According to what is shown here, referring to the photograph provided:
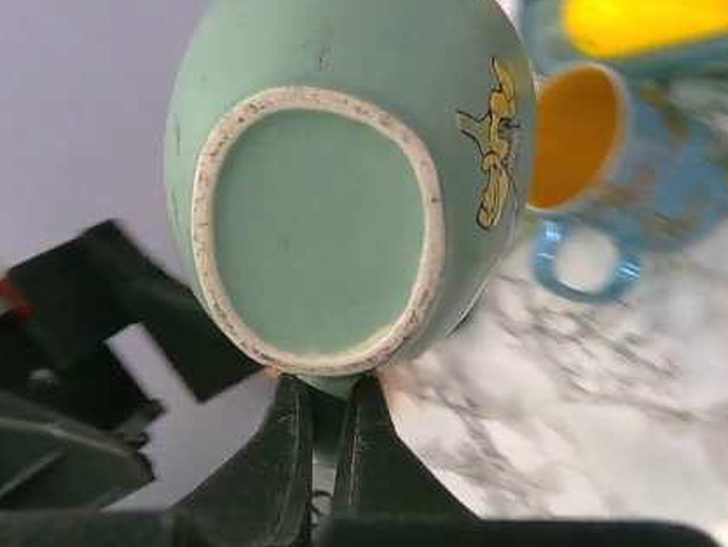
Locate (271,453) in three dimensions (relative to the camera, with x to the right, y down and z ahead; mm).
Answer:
(-13, 26, 96)

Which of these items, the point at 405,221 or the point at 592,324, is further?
the point at 592,324

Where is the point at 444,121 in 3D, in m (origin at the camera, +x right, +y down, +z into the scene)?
(0.012, -0.022, 0.102)

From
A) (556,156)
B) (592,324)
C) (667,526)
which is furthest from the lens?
(592,324)

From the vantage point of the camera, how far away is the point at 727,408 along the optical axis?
0.391 metres

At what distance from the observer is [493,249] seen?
117 mm

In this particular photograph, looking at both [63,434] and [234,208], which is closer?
[234,208]

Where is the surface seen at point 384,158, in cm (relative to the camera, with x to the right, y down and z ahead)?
(0.3, -1.6, 9.8)

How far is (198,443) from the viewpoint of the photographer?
0.810 m

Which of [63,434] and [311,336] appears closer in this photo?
[311,336]

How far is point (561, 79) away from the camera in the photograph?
39.1 centimetres

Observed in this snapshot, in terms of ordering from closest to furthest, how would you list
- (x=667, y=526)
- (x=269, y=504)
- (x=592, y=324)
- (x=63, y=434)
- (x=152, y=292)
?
(x=667, y=526), (x=269, y=504), (x=63, y=434), (x=152, y=292), (x=592, y=324)

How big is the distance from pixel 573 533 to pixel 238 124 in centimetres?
7.9

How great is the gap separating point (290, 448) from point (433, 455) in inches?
20.31

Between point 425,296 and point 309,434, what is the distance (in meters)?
0.027

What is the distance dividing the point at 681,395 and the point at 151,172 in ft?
1.732

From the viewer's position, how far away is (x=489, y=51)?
0.112 metres

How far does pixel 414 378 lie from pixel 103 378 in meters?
0.361

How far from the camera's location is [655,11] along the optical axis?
41.1 centimetres

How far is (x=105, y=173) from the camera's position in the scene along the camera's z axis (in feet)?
2.214

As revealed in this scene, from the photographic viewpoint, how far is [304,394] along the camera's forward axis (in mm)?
125

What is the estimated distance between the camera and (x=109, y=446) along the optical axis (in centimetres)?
21.7

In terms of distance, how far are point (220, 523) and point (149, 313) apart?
0.263 m
